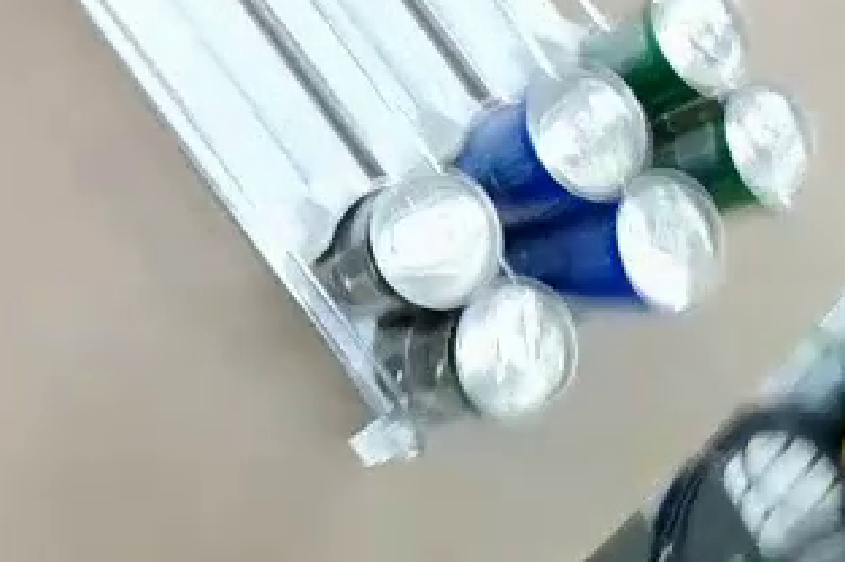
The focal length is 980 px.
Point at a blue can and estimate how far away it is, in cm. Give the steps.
Position in the image: (549, 152)
Edge pixels: (526, 97), (588, 205)
Apparent span = √((588 − 526)² + (205 − 97)²) = 125 px
Physical span ≈ 4.8 cm
Distance from the camera = focal length × physical span / apparent span = 980 × 4.8 / 125 = 37.6 cm
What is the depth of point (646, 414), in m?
0.53
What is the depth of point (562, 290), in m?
0.43
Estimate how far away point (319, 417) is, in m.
0.48
